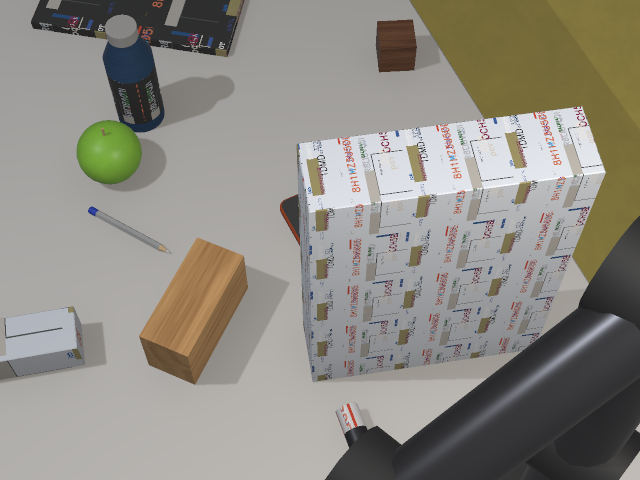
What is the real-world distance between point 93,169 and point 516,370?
0.581 metres

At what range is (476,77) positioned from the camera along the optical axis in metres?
2.097

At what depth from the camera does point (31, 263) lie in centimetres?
105.1

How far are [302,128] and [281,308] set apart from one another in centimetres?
21.1

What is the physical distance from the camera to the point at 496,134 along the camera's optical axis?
0.765 meters

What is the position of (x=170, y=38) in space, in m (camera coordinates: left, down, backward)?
(0.163, -0.220, -1.180)

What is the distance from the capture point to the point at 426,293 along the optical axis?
867 mm

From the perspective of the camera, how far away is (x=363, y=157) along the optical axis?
0.755 metres

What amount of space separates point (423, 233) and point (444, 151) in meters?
0.064

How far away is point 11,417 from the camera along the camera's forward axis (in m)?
0.971

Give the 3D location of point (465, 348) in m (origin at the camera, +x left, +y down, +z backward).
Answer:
(-0.131, 0.098, -0.976)

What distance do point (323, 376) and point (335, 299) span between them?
15.0 centimetres

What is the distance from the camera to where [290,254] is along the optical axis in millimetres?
1055

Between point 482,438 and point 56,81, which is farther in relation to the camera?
point 56,81

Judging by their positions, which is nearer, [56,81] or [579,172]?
[579,172]

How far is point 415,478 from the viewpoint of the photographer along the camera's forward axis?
2.021 ft

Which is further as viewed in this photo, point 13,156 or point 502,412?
point 13,156
